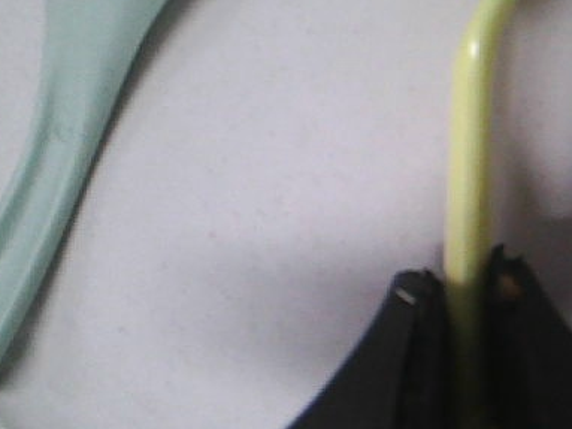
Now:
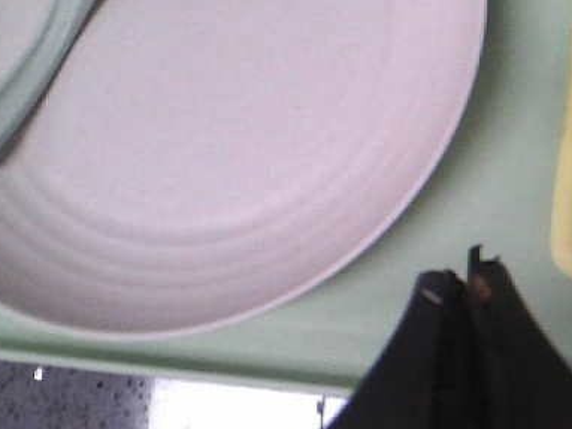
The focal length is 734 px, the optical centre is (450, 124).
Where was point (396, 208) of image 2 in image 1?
out of view
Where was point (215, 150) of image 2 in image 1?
hidden
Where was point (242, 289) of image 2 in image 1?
out of view
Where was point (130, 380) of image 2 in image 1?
out of view
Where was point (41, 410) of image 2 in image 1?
out of view
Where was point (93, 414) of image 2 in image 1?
out of view
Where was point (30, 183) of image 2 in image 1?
[59, 412]
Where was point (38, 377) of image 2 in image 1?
out of view
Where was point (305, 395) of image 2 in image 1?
out of view
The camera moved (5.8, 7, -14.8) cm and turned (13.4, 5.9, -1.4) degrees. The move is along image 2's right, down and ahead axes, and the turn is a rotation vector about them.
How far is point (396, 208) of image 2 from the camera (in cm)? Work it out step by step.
Same point in image 1: out of view, so can't triangulate
Depth ~ 22.7 cm
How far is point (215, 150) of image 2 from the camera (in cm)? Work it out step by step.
Same point in image 1: hidden, so can't triangulate
Depth ~ 27.0 cm
